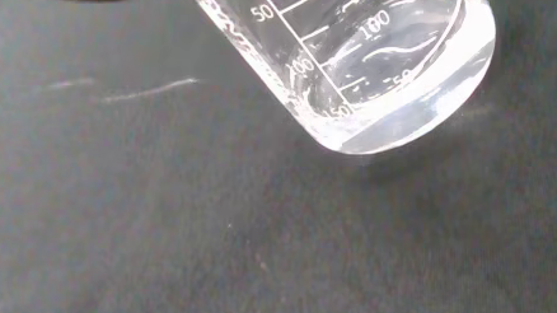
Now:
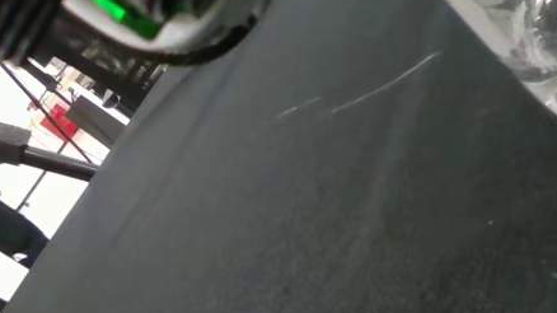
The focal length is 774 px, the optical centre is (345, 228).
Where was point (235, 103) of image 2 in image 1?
[0, 56]
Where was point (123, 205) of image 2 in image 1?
out of view
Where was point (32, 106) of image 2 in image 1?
out of view
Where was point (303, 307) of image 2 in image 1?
[94, 267]
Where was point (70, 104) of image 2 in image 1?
out of view
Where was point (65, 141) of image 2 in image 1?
out of view
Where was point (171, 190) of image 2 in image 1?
out of view
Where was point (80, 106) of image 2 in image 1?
out of view
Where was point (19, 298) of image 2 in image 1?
out of view
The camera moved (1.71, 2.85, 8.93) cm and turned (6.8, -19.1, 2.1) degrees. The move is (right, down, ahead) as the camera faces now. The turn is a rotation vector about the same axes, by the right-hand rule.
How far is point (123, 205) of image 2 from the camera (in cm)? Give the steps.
In image 1: out of view, so can't triangulate
Estimated depth ≈ 47.7 cm
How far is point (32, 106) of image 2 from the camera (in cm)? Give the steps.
In image 1: out of view, so can't triangulate
Estimated depth ≈ 450.3 cm
